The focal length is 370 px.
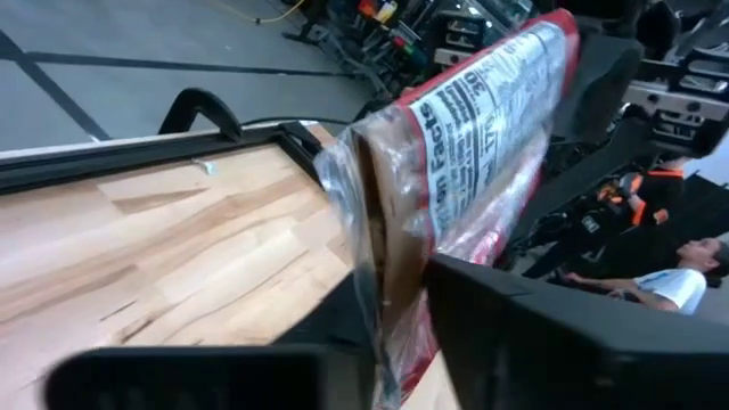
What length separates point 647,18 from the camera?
0.28 m

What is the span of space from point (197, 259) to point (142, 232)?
5.2 cm

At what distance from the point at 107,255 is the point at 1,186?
0.289 feet

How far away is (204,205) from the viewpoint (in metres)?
0.40

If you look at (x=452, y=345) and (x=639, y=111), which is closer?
(x=452, y=345)

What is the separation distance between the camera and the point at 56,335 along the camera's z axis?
23.7 cm

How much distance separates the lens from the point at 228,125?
48.4 centimetres

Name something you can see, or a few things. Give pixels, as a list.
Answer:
- person [684,273]

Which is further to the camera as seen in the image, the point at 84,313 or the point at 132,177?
the point at 132,177

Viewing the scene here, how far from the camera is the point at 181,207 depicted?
379mm

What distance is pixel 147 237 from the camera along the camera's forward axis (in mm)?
330

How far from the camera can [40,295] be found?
9.71 inches

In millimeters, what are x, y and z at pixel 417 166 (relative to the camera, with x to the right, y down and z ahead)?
(12, -10, 88)

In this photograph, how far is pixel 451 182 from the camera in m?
0.10

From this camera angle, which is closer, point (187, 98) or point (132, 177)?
point (132, 177)

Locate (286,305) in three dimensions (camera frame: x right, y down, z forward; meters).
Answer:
(-0.084, 0.100, 0.379)

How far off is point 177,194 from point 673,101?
1.386ft

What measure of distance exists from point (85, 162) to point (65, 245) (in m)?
0.08
